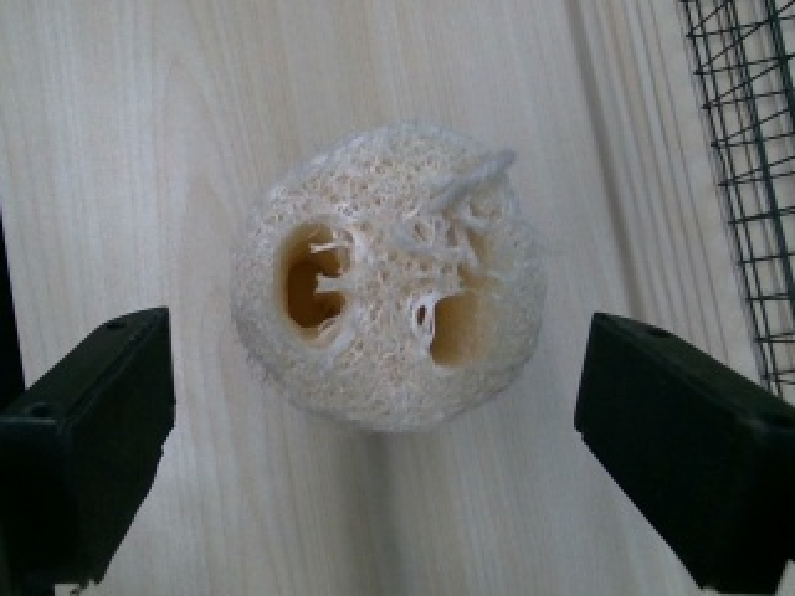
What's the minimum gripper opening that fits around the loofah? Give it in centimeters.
6.1 centimetres wide.

